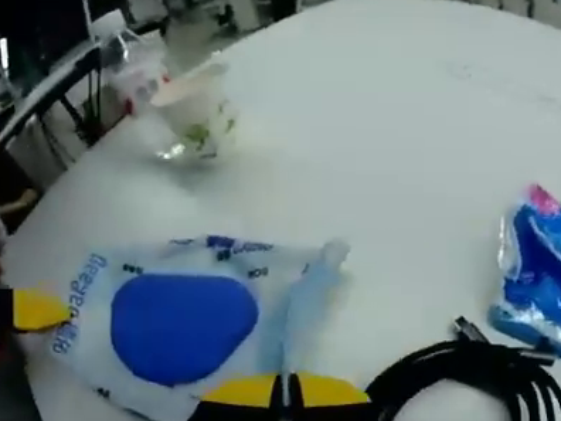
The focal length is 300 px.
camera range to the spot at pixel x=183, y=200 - 26.2 centimetres.
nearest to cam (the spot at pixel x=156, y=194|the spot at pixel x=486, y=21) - The spot at pixel x=156, y=194.
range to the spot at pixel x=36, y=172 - 125.5 centimetres.
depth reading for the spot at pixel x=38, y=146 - 121.2 centimetres.
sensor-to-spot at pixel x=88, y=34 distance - 37.1 centimetres.
